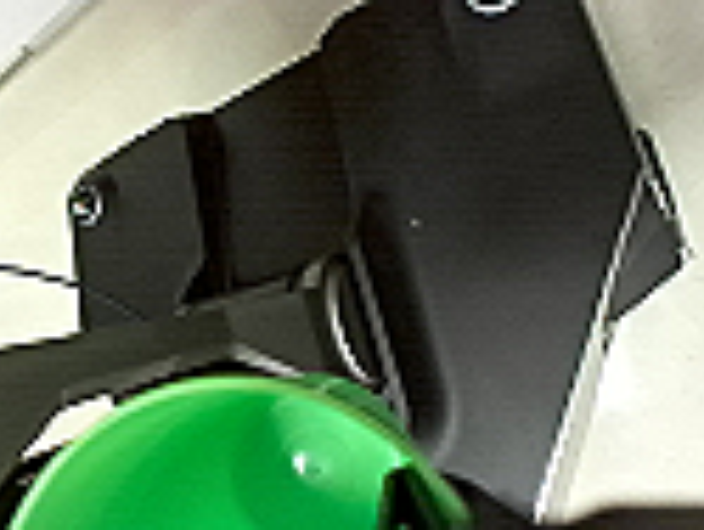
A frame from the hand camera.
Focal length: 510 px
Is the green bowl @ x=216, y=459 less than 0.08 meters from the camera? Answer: no
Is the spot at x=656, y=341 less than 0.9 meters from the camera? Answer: yes
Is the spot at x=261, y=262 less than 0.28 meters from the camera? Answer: no
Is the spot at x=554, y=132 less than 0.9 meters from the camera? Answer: yes
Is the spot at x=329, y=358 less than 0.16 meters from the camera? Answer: no
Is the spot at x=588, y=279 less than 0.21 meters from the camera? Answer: no
